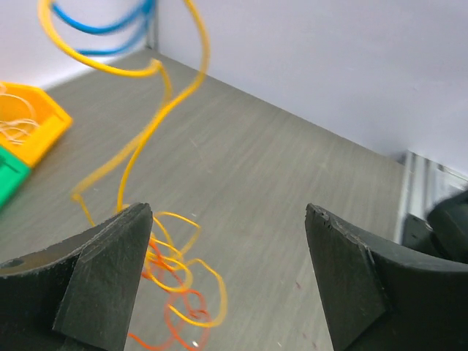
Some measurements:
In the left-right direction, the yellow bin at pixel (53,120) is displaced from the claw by 28.3 centimetres to the left.
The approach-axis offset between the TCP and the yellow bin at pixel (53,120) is 27.9 centimetres.
